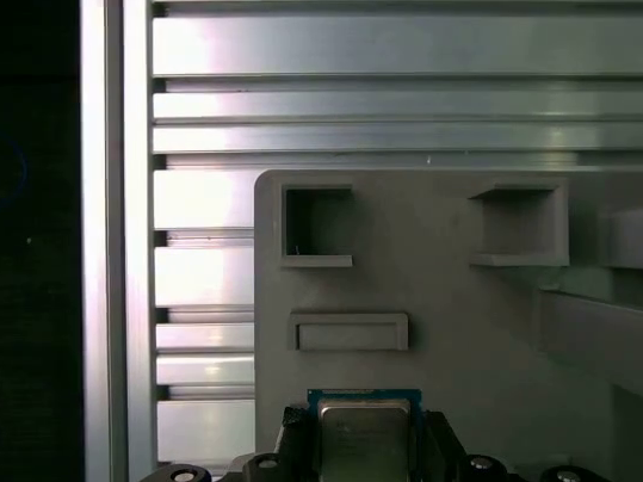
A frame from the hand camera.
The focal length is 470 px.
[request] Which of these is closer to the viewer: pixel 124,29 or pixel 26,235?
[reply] Pixel 124,29
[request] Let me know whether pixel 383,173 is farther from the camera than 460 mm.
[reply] Nope
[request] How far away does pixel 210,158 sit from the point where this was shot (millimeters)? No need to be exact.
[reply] 249 mm
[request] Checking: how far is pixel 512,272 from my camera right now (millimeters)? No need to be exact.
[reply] 237 mm
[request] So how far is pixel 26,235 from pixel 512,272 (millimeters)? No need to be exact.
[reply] 1172 mm
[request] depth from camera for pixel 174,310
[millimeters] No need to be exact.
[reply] 248 mm
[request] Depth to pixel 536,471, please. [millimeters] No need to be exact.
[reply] 233 mm
